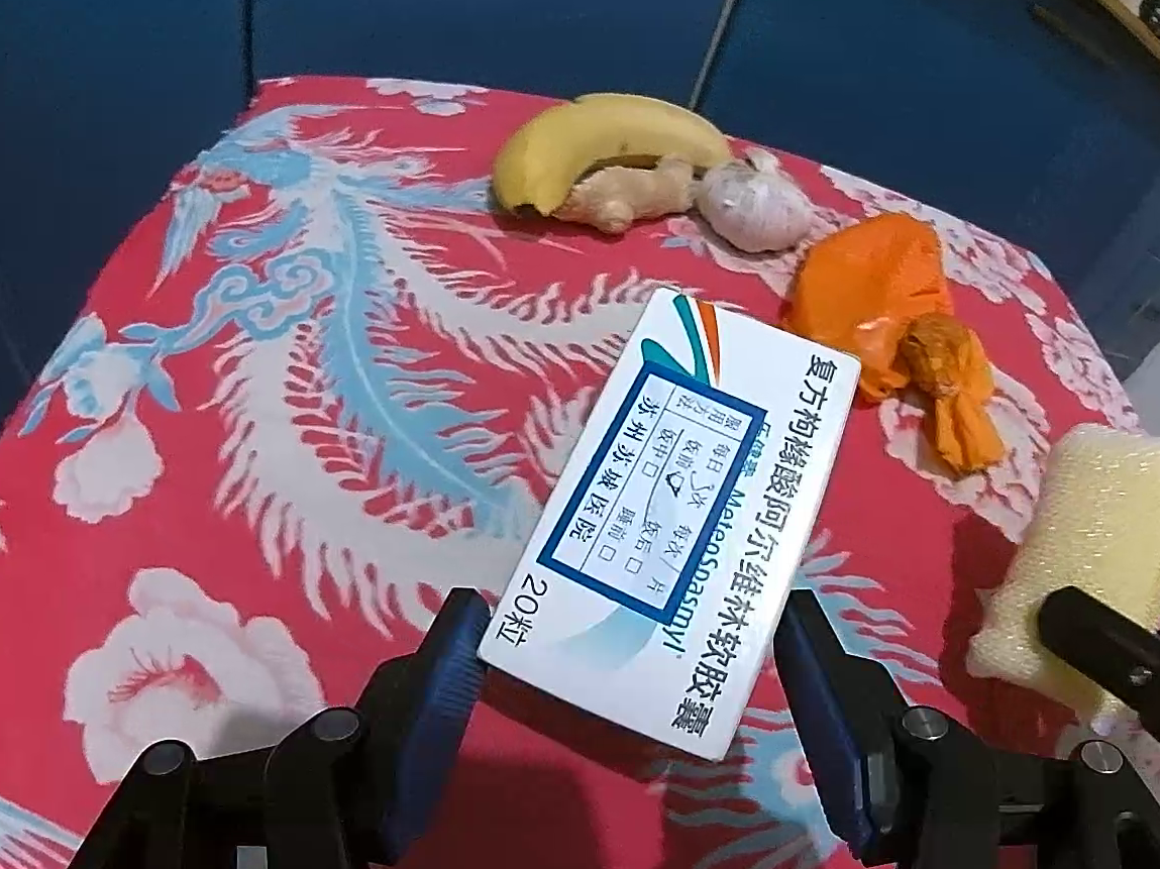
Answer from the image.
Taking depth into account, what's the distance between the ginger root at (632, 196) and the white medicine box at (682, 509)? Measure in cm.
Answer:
17.9 cm
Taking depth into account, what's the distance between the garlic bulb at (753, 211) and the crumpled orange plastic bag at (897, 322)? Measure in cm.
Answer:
8.0 cm
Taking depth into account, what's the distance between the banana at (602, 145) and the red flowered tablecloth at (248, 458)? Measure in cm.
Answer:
20.8 cm
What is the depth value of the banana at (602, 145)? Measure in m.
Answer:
0.270 m
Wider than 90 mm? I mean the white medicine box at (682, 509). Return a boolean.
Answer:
false
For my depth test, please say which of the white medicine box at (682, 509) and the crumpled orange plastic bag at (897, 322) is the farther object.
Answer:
the crumpled orange plastic bag
